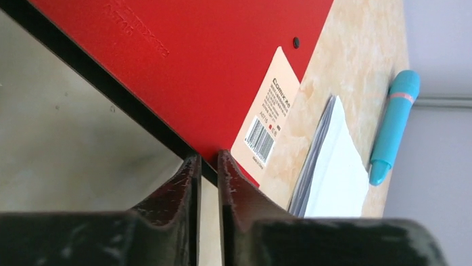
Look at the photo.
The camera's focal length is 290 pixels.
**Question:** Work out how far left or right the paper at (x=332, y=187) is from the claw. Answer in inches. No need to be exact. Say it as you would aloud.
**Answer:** Right: five inches

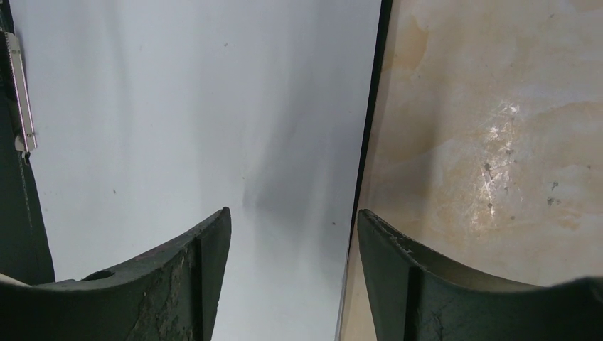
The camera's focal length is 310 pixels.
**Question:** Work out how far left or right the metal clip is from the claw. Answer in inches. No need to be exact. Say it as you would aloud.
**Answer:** Left: seven inches

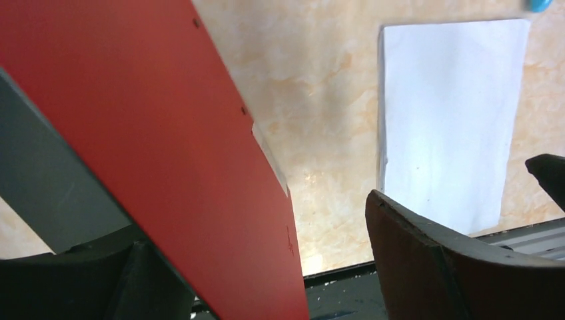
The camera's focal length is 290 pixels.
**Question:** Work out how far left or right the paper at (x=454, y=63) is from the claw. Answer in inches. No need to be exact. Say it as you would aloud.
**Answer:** Right: eight inches

